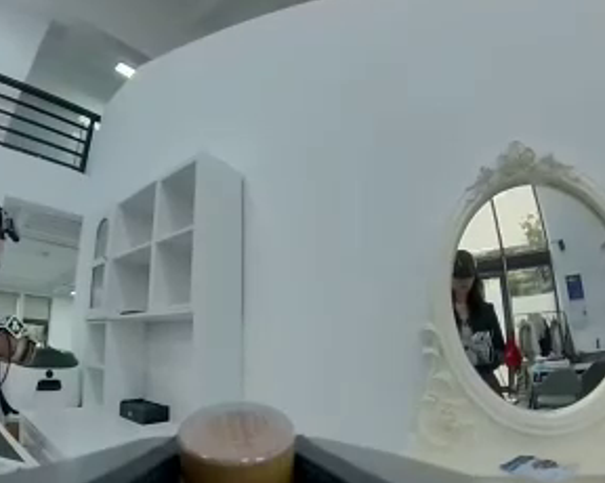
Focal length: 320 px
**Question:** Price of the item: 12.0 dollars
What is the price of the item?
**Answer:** 12.0 dollars

**Question:** Which one is closer up, the point at column 118, row 7 or the point at column 351, row 30? Answer in a sentence.
**Answer:** I'd say the point at column 351, row 30.

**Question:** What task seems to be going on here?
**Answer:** Unclear; possibly handling a round-topped object

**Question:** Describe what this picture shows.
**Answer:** A bright white room with an empty shelf unit against the wall, an ornate oval mirror reflecting a person with long dark hair, and a round brownish object in the foreground between two dark gripper-like parts.

